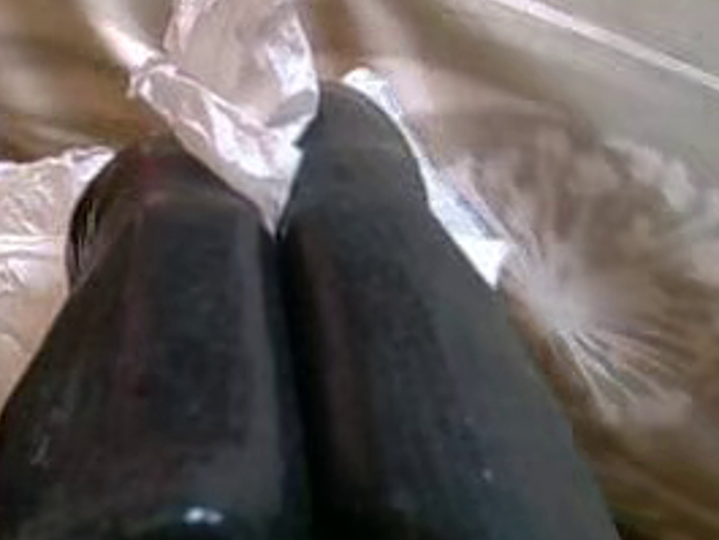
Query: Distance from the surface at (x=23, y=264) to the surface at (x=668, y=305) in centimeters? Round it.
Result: 20 cm
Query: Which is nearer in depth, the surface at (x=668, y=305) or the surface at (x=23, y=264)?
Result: The surface at (x=23, y=264)
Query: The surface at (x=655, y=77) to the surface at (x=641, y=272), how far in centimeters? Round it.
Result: 5 cm
